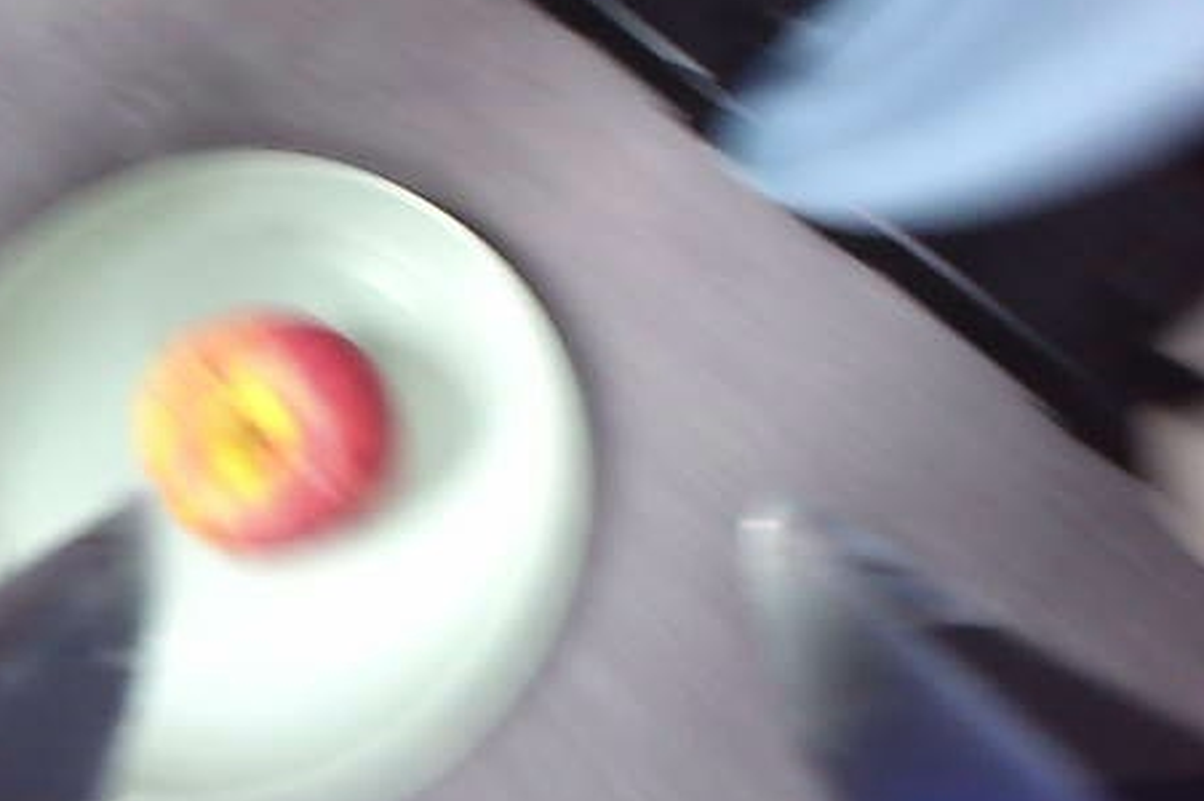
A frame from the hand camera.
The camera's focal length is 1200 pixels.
the apple located at (x=262, y=407) measured width (inches): 2.8
depth reading for the apple located at (x=262, y=407) (inches): 13.0
measured depth of the plate located at (x=316, y=679) (inches): 13.9
